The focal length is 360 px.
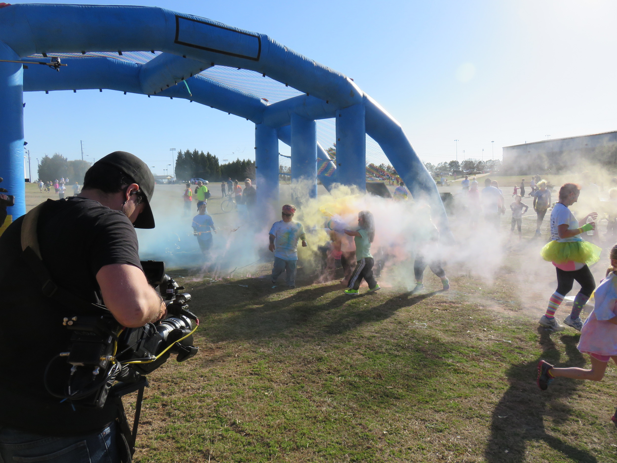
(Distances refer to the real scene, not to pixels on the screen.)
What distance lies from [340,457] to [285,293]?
4270 mm

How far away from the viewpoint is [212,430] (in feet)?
9.69

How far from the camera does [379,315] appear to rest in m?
5.52

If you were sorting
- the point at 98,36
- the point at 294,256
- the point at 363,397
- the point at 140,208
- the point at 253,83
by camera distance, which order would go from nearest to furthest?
the point at 140,208
the point at 363,397
the point at 98,36
the point at 294,256
the point at 253,83

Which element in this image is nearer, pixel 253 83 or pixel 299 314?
pixel 299 314

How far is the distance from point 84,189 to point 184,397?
100 inches

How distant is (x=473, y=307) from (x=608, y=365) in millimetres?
1998

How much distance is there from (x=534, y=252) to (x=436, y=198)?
323 cm

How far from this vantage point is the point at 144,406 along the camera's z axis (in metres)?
3.29

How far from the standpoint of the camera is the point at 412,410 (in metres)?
3.21

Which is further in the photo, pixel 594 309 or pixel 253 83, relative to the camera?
pixel 253 83

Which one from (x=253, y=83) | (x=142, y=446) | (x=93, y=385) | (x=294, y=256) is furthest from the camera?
(x=253, y=83)

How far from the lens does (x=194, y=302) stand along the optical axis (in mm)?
6191

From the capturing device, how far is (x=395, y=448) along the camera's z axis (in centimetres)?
274

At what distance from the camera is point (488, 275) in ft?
26.0

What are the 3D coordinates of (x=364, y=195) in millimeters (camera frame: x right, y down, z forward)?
(1248, -795, 8102)

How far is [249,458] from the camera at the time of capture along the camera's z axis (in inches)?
104

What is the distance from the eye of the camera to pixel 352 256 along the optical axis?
7832mm

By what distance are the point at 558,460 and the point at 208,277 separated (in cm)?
671

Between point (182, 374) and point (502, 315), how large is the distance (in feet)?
15.0

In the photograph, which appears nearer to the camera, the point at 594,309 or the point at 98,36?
the point at 594,309

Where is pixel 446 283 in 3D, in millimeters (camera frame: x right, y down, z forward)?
(2607, 976, 6895)

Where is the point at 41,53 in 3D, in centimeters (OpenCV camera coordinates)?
(-420, -279, 573)
